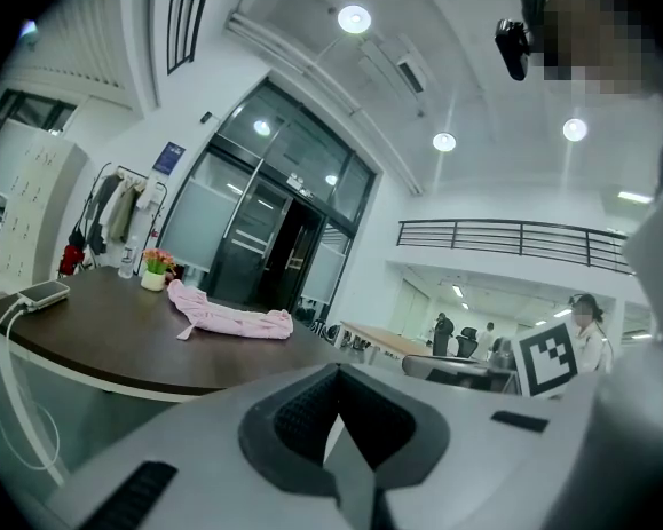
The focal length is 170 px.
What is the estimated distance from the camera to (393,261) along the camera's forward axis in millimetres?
4543

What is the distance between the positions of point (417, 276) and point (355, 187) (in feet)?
12.285

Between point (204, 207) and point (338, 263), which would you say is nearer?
point (204, 207)

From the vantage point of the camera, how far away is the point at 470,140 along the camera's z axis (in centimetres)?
281.8

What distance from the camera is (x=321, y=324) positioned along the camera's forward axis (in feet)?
11.073

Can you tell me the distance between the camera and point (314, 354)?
26.77 inches

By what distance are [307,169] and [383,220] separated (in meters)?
2.261

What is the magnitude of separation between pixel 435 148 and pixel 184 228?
5580 mm

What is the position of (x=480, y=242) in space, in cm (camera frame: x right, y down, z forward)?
(329.8, -56.3, 315.6)

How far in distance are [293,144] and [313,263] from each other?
251.8 cm

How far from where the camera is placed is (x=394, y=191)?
462.6cm

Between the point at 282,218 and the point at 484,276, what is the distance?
4.312 m

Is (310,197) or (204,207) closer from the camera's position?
(204,207)

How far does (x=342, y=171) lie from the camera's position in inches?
154.36

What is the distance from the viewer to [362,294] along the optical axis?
421.7 centimetres

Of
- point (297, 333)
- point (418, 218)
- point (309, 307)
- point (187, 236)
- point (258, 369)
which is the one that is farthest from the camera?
point (418, 218)

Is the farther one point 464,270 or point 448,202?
point 448,202

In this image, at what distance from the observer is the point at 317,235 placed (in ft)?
11.740

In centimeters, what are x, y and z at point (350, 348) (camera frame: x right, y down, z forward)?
(41.4, 177.9, 343.3)

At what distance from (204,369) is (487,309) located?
26.910ft

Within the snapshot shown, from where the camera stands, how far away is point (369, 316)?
4.484 m

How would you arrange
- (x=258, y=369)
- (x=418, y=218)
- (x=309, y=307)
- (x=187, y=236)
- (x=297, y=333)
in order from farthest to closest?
(x=418, y=218) > (x=309, y=307) > (x=187, y=236) > (x=297, y=333) > (x=258, y=369)

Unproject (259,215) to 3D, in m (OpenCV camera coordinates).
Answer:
(-1.254, -0.870, 2.874)
